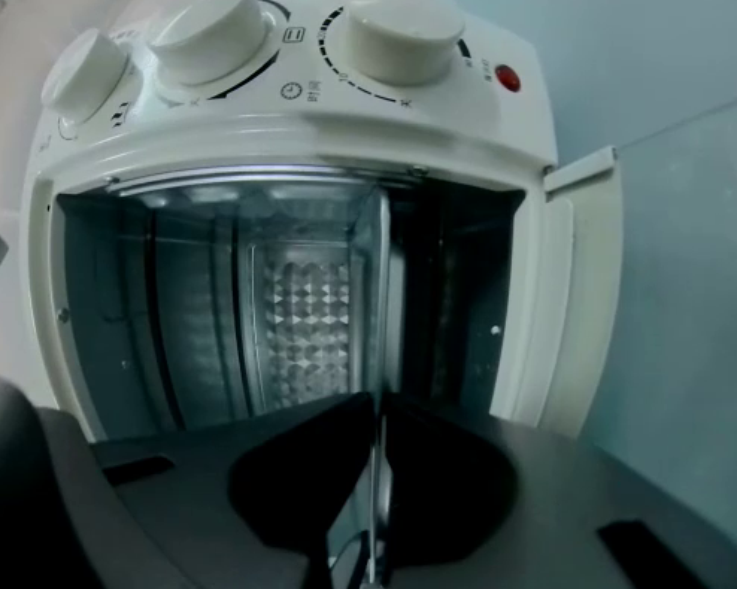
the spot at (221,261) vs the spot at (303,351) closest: the spot at (221,261)
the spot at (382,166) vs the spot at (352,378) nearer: the spot at (382,166)
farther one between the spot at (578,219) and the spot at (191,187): the spot at (191,187)
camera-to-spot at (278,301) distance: 301 mm
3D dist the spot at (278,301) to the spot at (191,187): 222 mm
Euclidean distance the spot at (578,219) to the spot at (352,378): 318 mm
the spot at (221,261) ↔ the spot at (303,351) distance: 164 mm
